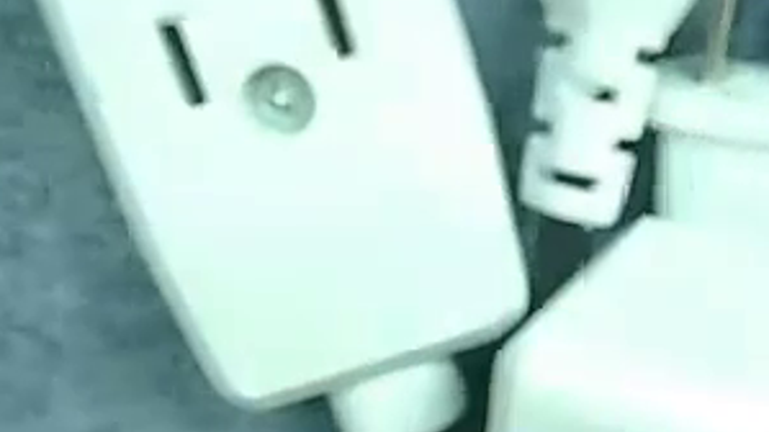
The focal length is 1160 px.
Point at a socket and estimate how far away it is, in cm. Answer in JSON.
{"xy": [268, 75], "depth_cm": 8.8}
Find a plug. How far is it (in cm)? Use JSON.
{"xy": [667, 397], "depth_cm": 8.0}
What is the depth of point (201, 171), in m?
0.089
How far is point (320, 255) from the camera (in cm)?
9.0
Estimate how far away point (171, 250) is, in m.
0.090
